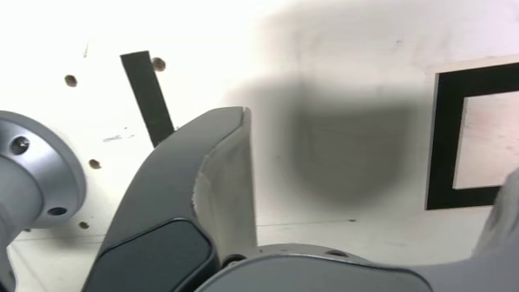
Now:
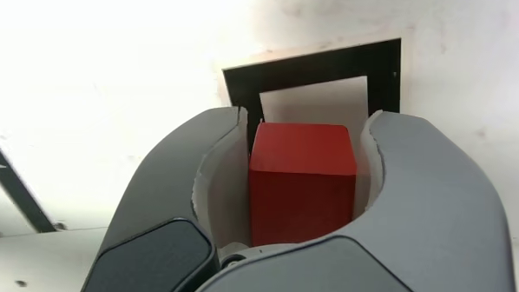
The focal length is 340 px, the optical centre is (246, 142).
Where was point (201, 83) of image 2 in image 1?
[411, 86]
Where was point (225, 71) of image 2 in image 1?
[438, 75]
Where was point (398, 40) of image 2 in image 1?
out of view
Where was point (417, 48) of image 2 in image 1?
out of view
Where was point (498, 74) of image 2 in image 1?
out of view
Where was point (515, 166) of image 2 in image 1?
out of view
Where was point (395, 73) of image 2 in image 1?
out of view
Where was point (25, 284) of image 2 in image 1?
hidden
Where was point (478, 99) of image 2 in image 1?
out of view
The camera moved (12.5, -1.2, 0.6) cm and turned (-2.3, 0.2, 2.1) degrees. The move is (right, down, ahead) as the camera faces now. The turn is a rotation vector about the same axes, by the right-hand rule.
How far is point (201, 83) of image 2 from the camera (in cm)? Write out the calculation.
Match in image 1: (411, 86)
Lens distortion: small
With the camera's turn undone = (411, 86) rotated by (2.3, -0.2, -2.1) degrees = (408, 66)
Shift in x = 408 − 201 = 207 px
Pixels from centre = 408 − 246 = 162 px
Depth = (focal length × move right − pixels from centre × move ahead) / shift = (340 × 12.5 − 162 × 0.6) / 207 = (4250 − 97.2) / 207 = 4152.8 / 207 = 20.1 cm
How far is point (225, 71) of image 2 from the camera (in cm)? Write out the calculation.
Match in image 1: (438, 75)
Lens distortion: small
With the camera's turn undone = (438, 75) rotated by (2.3, -0.2, -2.1) degrees = (435, 54)
Shift in x = 435 − 225 = 210 px
Pixels from centre = 435 − 246 = 189 px
Depth = (focal length × move right − pixels from centre × move ahead) / shift = (340 × 12.5 − 189 × 0.6) / 210 = (4250 − 113.4) / 210 = 4136.6 / 210 = 19.7 cm
